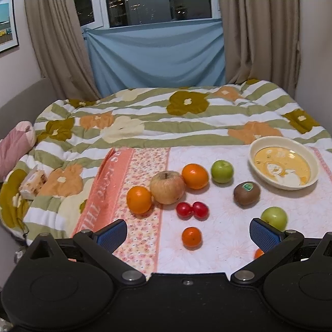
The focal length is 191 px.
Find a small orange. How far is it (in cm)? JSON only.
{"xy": [192, 237], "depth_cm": 32.0}
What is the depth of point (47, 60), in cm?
103.6
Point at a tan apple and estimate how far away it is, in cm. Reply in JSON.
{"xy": [167, 187], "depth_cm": 37.1}
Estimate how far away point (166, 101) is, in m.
1.12
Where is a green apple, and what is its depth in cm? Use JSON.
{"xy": [274, 218], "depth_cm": 31.5}
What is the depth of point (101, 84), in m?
1.45
